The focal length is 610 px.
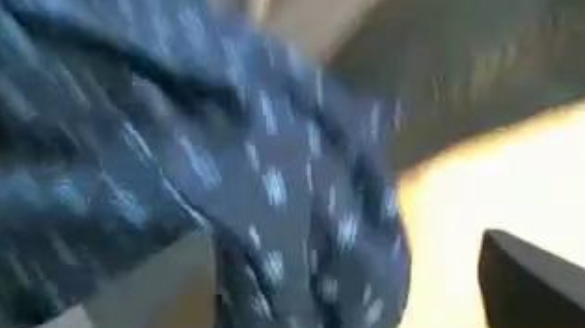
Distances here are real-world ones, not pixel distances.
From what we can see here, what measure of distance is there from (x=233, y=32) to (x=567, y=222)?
17.0 cm

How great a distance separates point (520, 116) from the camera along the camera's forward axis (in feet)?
0.786

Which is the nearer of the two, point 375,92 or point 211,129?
point 211,129

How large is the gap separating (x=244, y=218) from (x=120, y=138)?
39mm

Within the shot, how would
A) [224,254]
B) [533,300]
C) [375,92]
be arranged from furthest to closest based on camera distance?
[375,92], [224,254], [533,300]

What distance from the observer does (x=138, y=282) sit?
0.082 meters

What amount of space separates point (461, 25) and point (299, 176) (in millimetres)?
106

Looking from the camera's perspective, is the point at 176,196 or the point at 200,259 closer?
the point at 200,259

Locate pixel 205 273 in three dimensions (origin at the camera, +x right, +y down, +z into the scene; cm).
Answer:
(-1.3, 1.7, 9.3)

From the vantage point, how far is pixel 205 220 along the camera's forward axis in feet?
0.458

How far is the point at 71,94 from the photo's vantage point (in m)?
0.154

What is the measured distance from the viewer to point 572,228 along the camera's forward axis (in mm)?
251

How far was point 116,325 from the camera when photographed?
0.069 m

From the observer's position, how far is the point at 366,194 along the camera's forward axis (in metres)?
0.153

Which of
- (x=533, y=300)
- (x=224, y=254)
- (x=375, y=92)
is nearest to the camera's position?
(x=533, y=300)

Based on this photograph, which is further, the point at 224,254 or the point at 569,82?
the point at 569,82

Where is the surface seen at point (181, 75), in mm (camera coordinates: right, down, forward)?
(-28, -22, 150)

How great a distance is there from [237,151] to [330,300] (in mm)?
44

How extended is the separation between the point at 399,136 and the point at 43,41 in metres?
0.128

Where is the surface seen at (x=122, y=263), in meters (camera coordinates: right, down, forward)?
(-0.043, 0.025, 0.154)

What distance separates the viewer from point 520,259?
0.090 m

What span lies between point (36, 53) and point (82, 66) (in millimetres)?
13

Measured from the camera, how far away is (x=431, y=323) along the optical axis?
10.22 inches
